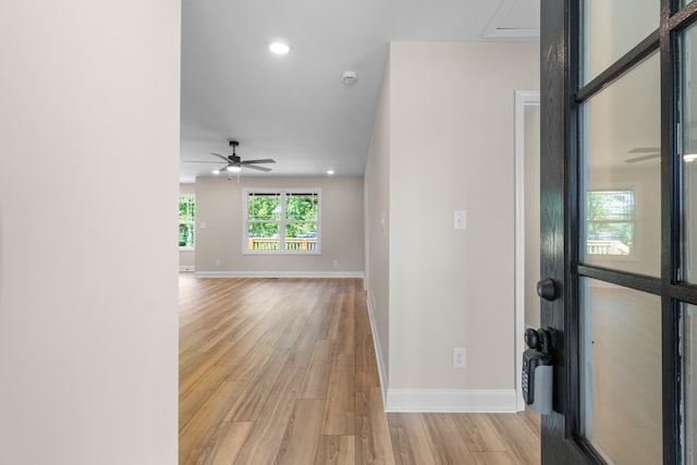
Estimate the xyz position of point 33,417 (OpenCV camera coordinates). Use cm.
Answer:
(-70, 41, 78)

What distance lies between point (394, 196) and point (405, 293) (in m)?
0.63

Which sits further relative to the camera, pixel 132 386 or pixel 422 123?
pixel 422 123

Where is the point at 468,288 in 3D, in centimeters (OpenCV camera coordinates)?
(77, 36, 224)

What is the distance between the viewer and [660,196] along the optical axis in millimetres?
459

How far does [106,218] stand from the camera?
1.01m

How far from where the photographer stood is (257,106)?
357 centimetres

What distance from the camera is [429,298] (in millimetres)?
2240

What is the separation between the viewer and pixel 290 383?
2.57m

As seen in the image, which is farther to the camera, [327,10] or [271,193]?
[271,193]

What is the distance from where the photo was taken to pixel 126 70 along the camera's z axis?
109 cm

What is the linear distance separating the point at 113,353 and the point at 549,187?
1.25m

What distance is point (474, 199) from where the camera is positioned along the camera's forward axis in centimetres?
225

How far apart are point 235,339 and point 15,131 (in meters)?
3.24

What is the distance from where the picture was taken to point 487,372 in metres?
2.23

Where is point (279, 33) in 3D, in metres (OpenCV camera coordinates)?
(-0.44, -1.26, 2.21)

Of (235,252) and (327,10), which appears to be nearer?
(327,10)

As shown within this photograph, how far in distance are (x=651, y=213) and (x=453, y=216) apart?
179cm

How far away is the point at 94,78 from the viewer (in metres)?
0.95

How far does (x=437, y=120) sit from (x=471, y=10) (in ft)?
2.00

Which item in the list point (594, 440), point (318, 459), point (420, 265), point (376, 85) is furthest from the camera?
point (376, 85)

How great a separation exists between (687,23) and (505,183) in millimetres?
1936

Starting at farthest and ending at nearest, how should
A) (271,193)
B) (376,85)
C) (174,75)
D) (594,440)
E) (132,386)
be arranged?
1. (271,193)
2. (376,85)
3. (174,75)
4. (132,386)
5. (594,440)
